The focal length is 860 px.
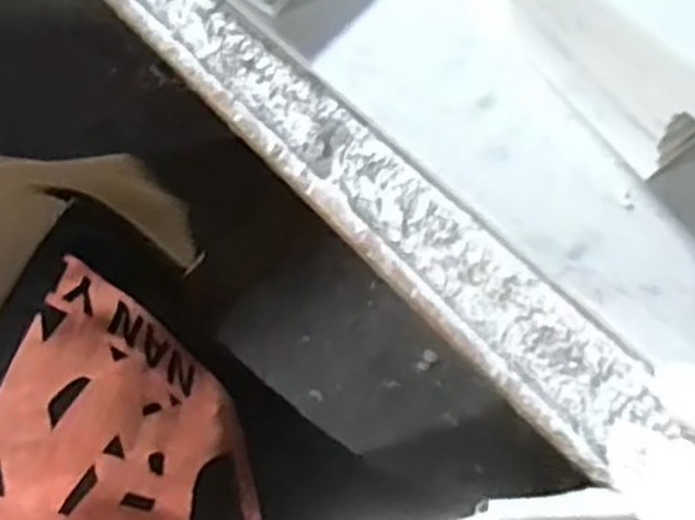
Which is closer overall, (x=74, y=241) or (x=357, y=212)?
(x=357, y=212)

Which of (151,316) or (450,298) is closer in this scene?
(450,298)

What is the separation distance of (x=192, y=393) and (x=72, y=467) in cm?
9.6

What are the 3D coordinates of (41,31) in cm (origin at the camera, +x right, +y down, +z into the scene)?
(-47.5, -35.4, 130.1)

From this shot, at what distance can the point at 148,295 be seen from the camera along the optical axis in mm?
506

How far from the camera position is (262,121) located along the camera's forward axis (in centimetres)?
43.0

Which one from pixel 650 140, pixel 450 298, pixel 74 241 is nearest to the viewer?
pixel 650 140

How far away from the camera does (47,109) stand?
1292 mm

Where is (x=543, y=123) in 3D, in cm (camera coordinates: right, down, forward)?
(9.2, -6.5, 40.6)

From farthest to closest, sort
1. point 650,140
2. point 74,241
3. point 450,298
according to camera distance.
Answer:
1. point 74,241
2. point 450,298
3. point 650,140

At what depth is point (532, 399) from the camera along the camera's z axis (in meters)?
0.396

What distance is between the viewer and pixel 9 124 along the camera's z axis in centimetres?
129.5

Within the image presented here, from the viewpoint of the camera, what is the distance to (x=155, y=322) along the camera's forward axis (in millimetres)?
499

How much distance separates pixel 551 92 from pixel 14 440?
304 millimetres

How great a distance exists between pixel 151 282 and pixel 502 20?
250 millimetres

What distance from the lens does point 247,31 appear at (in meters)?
0.435

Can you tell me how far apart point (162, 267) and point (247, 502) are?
14.5 centimetres

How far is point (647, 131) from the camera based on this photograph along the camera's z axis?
1.189ft

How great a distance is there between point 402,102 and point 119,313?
0.195m

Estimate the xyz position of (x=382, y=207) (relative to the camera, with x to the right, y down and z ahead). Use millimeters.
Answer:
(17, -25, 413)

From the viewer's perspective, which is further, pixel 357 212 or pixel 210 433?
pixel 210 433

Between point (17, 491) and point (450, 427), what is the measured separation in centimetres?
83.6

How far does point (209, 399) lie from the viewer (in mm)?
515
